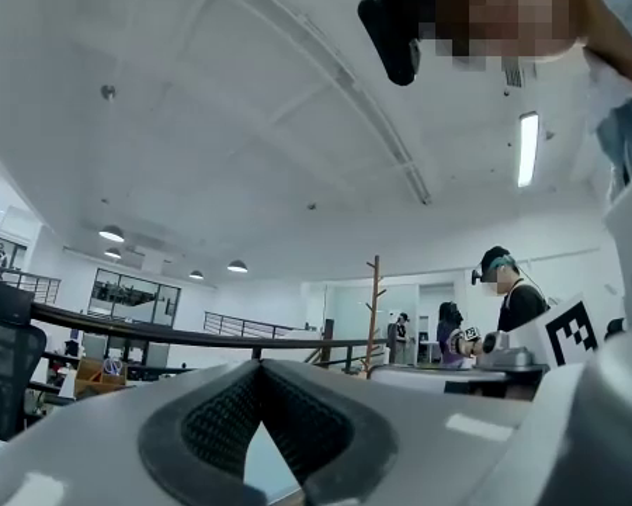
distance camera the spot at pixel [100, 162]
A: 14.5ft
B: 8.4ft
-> B
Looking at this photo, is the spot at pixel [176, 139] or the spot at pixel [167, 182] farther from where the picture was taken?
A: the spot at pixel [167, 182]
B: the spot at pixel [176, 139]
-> A
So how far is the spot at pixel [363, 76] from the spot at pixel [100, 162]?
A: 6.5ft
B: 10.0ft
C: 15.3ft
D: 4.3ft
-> C
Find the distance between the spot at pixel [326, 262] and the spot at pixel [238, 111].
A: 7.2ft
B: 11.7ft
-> B
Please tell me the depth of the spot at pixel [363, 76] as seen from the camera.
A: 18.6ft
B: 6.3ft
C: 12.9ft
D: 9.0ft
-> B
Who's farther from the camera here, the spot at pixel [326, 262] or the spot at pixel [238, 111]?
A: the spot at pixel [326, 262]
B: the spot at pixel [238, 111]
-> A
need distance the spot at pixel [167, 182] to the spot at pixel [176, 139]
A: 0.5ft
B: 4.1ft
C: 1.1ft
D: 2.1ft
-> B
